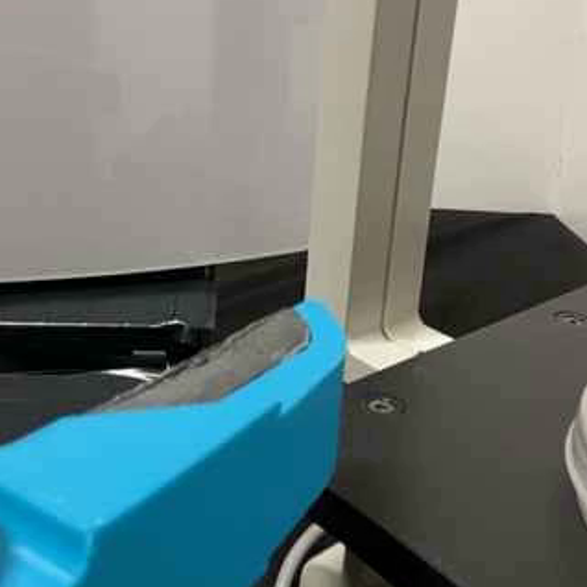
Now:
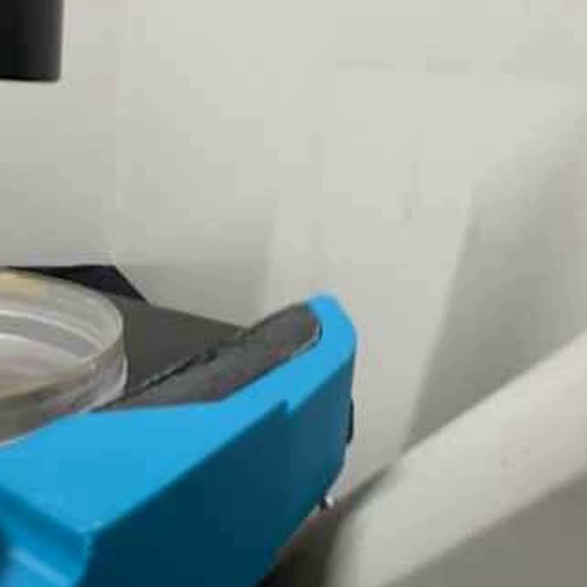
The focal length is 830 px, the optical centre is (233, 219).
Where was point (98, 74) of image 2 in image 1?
[555, 99]
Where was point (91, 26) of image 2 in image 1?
[554, 50]
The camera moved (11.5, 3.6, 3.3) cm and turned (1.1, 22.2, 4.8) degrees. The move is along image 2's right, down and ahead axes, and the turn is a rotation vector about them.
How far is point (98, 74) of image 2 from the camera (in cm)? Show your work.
Match in image 1: (555, 99)
Lens distortion: small
Without the rotation = (555, 99) rotated by (-1.1, -22.2, -4.8) degrees = (209, 111)
Parallax in x = 209 - 98 = 111 px
Pixels from centre = 209 - 233 = -24 px
Depth = (focal length * move right - pixels from centre * move ahead) / parallax = (830 * 11.5 - (-24) * 3.3) / 111 = (9545 - (-79.2)) / 111 = 9624.2 / 111 = 86.7 cm
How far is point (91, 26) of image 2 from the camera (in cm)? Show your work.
Match in image 1: (554, 50)
Lens distortion: small
Without the rotation = (554, 50) rotated by (-1.1, -22.2, -4.8) degrees = (204, 66)
Parallax in x = 204 - 91 = 113 px
Pixels from centre = 204 - 233 = -29 px
Depth = (focal length * move right - pixels from centre * move ahead) / parallax = (830 * 11.5 - (-29) * 3.3) / 113 = (9545 - (-95.7)) / 113 = 9640.7 / 113 = 85.3 cm
